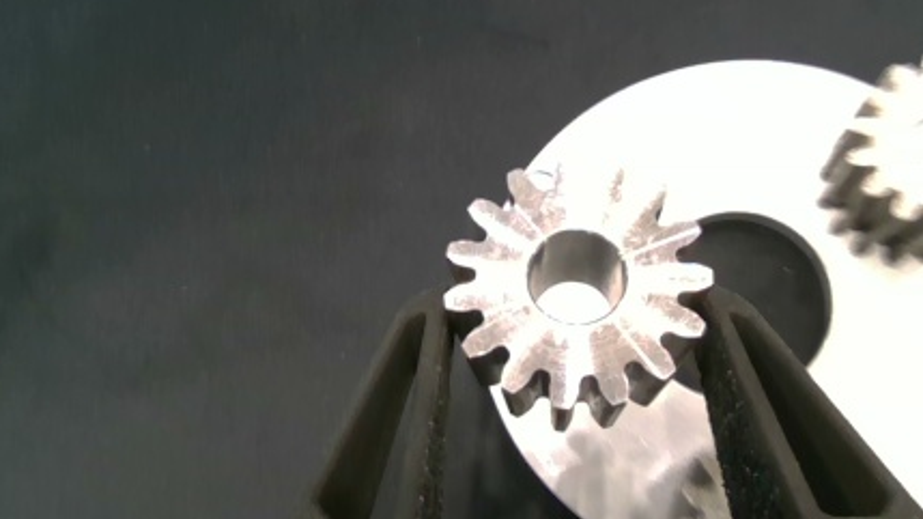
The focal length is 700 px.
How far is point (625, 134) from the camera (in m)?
0.20
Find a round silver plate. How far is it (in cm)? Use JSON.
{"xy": [728, 125], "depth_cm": 19.4}
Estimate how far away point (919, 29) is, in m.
0.20
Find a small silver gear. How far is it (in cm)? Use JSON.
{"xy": [579, 233], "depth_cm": 11.2}
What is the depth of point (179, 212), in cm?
23.3
